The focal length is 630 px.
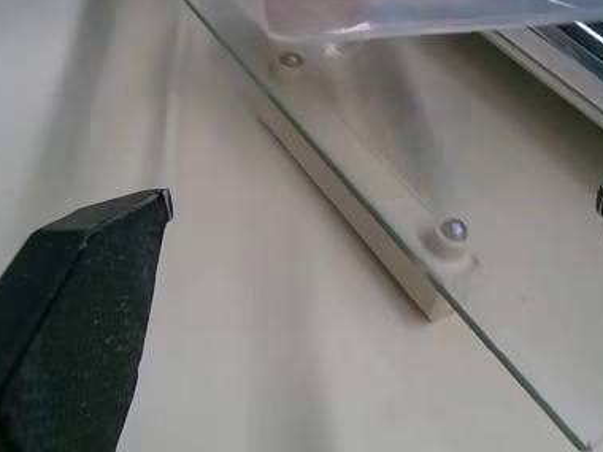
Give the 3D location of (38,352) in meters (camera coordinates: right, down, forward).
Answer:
(-0.025, 0.012, 0.065)

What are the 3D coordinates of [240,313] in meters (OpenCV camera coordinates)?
(-0.019, 0.028, 0.209)

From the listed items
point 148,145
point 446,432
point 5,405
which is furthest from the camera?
point 148,145

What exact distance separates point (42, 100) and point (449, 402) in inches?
8.02

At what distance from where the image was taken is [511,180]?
26.8 centimetres

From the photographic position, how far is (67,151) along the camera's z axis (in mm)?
252

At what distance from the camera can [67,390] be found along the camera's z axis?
70 mm

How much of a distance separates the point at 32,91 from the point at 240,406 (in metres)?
0.171

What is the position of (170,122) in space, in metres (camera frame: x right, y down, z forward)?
(-0.055, -0.044, 0.270)

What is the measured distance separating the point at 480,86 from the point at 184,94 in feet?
0.495

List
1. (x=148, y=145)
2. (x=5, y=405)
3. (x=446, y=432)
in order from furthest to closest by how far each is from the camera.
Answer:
(x=148, y=145) → (x=446, y=432) → (x=5, y=405)

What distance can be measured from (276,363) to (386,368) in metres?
0.034

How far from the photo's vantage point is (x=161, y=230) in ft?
0.327

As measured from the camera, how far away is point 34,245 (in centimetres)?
7.6

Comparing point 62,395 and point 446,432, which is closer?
point 62,395

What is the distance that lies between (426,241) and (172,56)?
0.157 metres

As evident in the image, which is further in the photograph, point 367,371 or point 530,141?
point 530,141

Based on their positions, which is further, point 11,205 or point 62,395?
point 11,205

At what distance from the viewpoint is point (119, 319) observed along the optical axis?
84 millimetres

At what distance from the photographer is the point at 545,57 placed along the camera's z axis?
277 mm

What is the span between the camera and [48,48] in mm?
296

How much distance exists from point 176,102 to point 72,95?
0.144 ft

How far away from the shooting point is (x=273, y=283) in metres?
0.218
